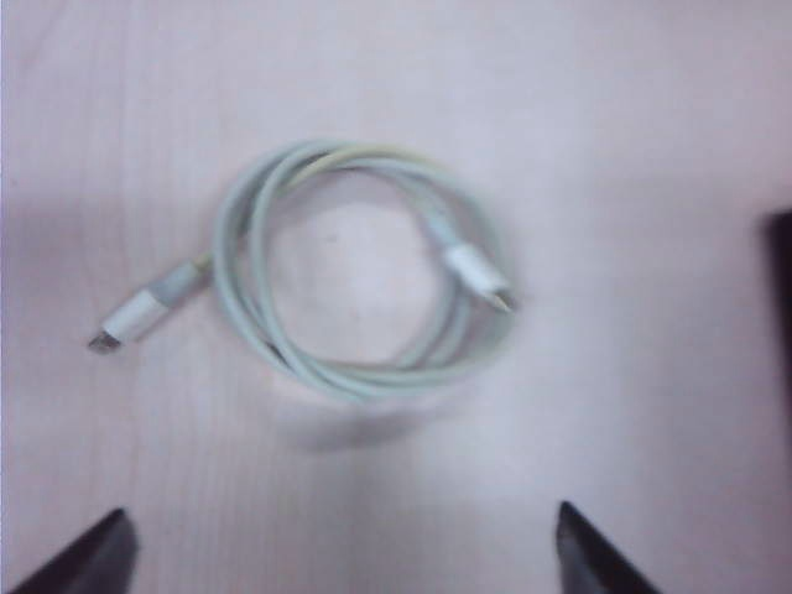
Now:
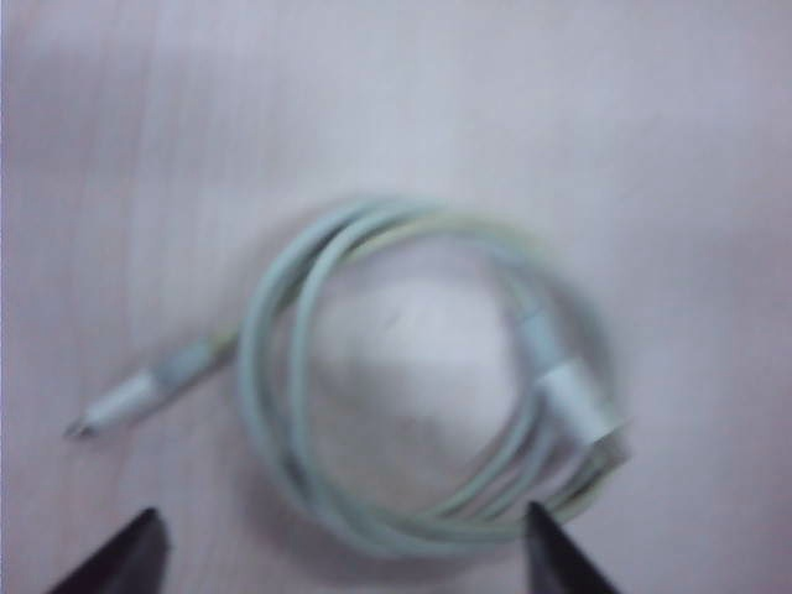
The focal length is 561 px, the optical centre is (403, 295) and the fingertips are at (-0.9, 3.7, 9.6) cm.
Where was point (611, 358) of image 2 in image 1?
[495, 236]
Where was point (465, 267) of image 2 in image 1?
[380, 194]
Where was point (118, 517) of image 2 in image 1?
[135, 418]
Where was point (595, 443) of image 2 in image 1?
[493, 295]
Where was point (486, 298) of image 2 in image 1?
[401, 216]
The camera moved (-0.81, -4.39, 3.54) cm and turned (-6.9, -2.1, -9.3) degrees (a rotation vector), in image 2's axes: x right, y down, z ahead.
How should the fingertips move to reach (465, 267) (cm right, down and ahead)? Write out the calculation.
In image 1: (380, 194)
Lens distortion: small
With the camera's turn undone = (380, 194) rotated by (6.9, 2.1, 9.3) degrees = (423, 122)
Shift in y = 122 - 267 = -145 px
Pixels from centre = 122 - 295 = -173 px
Depth = (focal length × move down - pixels from centre × move ahead) / shift = (561 × (-4.39) - (-173) × 3.54) / (-145) = (-2462.79 - (-612.42)) / (-145) = -1850.37 / (-145) = 12.8 cm
Right of the camera = (x - centre x) × depth / focal length = (465 - 403) × 12.8 / 561 = 1.4 cm
Down from the camera = (y - centre y) × depth / focal length = (267 - 295) × 12.8 / 561 = -0.6 cm
Offset = (right, down, depth) - fingertips = (1.4, -0.6, 12.8) - (-0.9, 3.7, 9.6) = (2.3, -4.3, 3.2) cm
If I closed now, would that point be between the fingertips? no
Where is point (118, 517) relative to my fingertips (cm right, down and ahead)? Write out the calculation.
In image 1: (135, 418)
Lens distortion: small
With the camera's turn undone = (135, 418) rotated by (6.9, 2.1, 9.3) degrees = (153, 306)
Shift in y = 306 - 517 = -211 px
Pixels from centre = 306 - 295 = 11 px
Depth = (focal length × move down - pixels from centre × move ahead) / shift = (561 × (-4.39) - 11 × 3.54) / (-211) = (-2462.79 - 38.94) / (-211) = -2501.73 / (-211) = 11.9 cm
Right of the camera = (x - centre x) × depth / focal length = (118 - 403) × 11.9 / 561 = -6.0 cm
Down from the camera = (y - centre y) × depth / focal length = (517 - 295) × 11.9 / 561 = 4.7 cm
Offset = (right, down, depth) - fingertips = (-6.0, 4.7, 11.9) - (-0.9, 3.7, 9.6) = (-5.1, 1.0, 2.3) cm
If I closed now, would that point be between the fingertips? no
